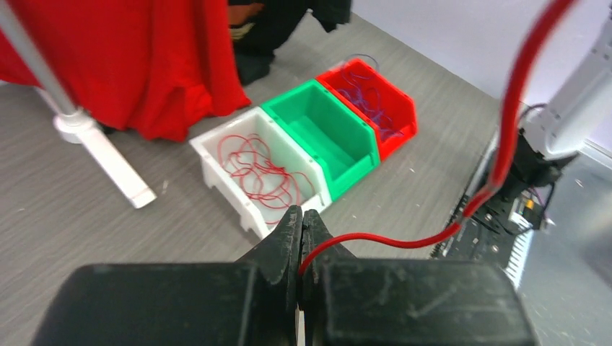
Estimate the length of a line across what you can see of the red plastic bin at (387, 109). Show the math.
Real size ≈ 18.4 cm
Edge pixels: (343, 63), (406, 142)
Size in pixels = sqrt((406 - 343)^2 + (142 - 63)^2) = 101 px
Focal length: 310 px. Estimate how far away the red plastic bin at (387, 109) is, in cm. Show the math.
Distance from the camera = focal length * real size / size in pixels = 310 * 18.4 / 101 = 56.5 cm
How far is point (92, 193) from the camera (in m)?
0.435
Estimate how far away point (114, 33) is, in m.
0.327
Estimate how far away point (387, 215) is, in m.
0.511
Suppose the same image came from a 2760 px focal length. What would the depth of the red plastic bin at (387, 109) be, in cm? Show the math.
Distance from the camera = focal length * real size / size in pixels = 2760 * 18.4 / 101 = 502.8 cm
